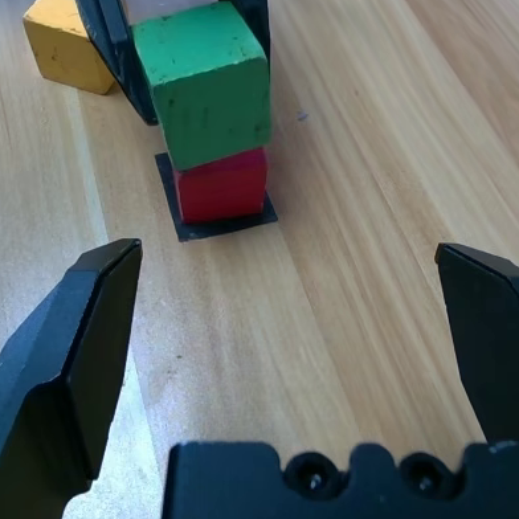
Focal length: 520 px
the green block grasp width: 1.6 inches
the green block distance to camera: 6.8 inches
3D dist the small matte red cube located at (224,188) to the green block located at (204,61): 2.7 inches
